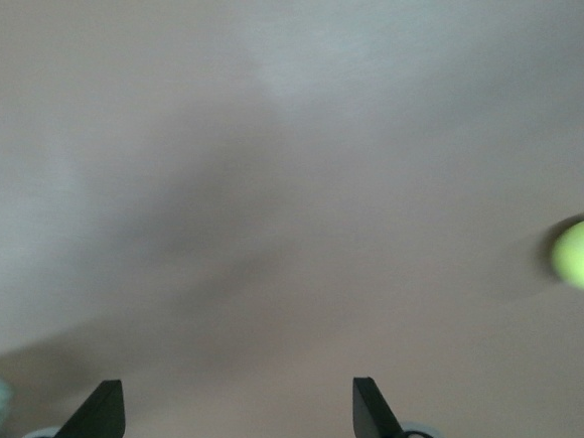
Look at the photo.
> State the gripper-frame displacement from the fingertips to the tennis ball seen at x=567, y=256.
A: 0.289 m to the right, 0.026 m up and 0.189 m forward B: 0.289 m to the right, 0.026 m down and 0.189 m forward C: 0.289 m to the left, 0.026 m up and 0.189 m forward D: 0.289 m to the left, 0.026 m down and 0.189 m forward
A: 0.289 m to the right, 0.026 m up and 0.189 m forward
